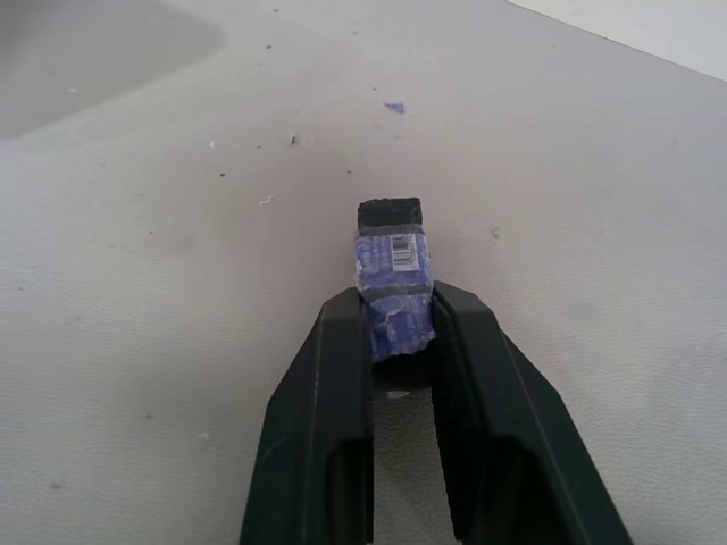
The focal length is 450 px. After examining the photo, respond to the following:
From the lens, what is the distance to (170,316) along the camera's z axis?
0.337 ft

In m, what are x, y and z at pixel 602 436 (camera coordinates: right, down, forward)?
(0.050, 0.034, 0.091)

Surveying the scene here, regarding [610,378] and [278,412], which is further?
[610,378]

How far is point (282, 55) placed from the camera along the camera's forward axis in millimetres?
165

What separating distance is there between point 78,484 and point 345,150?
4.15 inches

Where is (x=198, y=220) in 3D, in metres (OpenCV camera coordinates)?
(-0.042, -0.013, 0.118)

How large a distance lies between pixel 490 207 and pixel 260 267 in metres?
0.064

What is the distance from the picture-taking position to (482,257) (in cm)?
11.5

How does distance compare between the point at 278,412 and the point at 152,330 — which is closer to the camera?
the point at 278,412

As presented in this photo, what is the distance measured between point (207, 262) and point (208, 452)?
0.150 ft

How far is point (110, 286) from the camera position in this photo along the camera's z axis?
0.107m

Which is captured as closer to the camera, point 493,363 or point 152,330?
point 493,363

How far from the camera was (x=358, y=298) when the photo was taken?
8.8cm

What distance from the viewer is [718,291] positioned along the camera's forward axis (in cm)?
11.0

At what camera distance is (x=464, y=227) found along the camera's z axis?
0.392 feet

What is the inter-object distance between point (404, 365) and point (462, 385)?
0.068ft

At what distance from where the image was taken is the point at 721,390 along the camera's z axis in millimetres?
96

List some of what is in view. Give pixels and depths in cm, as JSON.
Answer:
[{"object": "blue label", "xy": [392, 273], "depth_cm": 8.9}]
